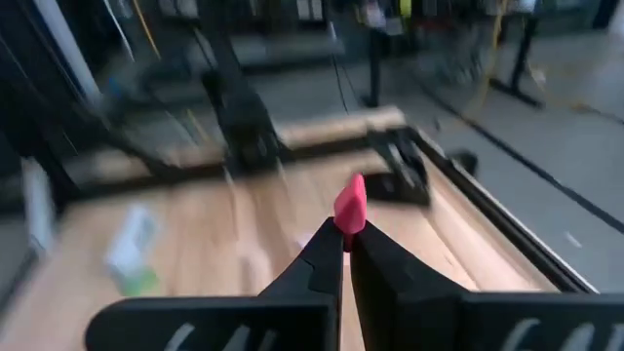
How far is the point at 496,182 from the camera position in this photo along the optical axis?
75.96 inches

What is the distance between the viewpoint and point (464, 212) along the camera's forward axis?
0.540 metres

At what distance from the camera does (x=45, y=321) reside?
41.6 centimetres

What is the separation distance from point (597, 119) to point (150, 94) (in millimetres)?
3158

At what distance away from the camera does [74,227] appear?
22.25 inches

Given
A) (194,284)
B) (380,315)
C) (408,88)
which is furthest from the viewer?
(408,88)

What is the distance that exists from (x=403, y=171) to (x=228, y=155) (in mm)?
371

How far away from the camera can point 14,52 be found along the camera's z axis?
2.260 m

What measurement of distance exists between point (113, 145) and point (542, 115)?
3.060m

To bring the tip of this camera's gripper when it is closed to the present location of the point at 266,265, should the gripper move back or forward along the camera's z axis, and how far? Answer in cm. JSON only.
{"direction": "forward", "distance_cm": 36.5}

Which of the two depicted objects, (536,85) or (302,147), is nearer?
(302,147)

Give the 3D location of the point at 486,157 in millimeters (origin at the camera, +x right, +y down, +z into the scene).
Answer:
(1145, -124, 2163)

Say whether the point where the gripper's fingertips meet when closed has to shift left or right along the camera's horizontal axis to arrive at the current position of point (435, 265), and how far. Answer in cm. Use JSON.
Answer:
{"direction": "right", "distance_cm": 15.7}

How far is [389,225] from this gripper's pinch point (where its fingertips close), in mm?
434

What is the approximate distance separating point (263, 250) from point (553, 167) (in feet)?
7.287

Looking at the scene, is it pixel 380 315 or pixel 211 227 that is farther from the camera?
pixel 211 227

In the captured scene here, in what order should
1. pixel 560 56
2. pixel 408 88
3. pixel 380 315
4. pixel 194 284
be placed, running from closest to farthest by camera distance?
pixel 380 315, pixel 194 284, pixel 408 88, pixel 560 56

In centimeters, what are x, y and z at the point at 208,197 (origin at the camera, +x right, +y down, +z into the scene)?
(-21.5, 4.2, 61.6)

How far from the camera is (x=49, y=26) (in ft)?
8.220

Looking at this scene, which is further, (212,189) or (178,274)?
(212,189)

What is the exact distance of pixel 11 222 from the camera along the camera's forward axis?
0.582m

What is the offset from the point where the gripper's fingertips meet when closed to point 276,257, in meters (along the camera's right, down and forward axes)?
(-0.075, 0.107, 0.376)

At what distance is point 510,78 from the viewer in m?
3.108

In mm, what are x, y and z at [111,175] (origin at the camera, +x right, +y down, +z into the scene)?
(-441, -1, 670)

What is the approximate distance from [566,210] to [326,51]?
64.15 inches

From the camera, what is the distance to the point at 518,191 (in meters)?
1.852

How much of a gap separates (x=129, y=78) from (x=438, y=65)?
10.202ft
